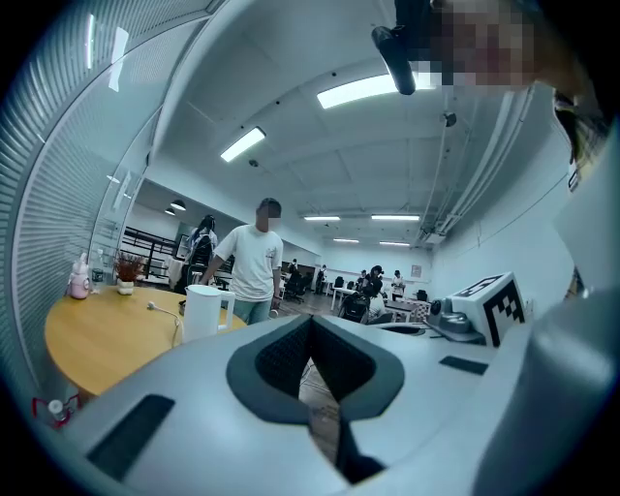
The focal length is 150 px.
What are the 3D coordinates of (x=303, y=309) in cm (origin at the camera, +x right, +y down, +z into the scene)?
(-18.0, 184.9, 398.3)

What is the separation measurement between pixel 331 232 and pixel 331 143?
3780mm

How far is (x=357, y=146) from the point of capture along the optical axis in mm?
2643

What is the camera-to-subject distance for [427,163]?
242.4 cm

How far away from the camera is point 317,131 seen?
8.118 feet

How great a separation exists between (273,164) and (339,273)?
4674 mm

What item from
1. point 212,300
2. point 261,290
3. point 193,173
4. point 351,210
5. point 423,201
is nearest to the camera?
point 212,300

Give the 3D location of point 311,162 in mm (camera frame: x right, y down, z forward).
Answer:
(37, -2111, 3423)

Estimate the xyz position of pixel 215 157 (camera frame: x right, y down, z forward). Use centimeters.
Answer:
(-248.3, -231.4, 311.5)

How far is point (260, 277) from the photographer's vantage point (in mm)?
1102

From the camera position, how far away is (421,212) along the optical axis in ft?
13.731

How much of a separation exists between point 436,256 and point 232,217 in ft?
25.142

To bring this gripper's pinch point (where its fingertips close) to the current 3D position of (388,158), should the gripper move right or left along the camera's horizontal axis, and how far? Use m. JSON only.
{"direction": "right", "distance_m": 1.720}

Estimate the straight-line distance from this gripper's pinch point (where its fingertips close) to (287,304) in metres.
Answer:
4.401

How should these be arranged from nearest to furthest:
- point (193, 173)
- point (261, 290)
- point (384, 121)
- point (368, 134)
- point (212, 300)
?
point (212, 300) → point (261, 290) → point (384, 121) → point (368, 134) → point (193, 173)

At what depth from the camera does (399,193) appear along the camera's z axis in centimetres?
371.5

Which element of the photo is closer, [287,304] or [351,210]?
[287,304]

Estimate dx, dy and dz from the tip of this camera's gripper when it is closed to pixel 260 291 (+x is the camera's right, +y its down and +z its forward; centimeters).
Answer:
(-40.4, 31.2, 98.9)

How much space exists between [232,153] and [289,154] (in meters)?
1.495

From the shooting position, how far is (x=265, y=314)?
3.773 feet

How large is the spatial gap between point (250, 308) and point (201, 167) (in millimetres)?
3783

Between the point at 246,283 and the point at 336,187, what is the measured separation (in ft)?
13.036

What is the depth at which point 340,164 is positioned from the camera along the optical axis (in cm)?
328.1

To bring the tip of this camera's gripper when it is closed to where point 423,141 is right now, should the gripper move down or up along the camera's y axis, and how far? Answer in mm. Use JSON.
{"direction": "up", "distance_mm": 2003}

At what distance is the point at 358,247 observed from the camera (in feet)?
19.739

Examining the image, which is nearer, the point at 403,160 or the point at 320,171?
the point at 403,160
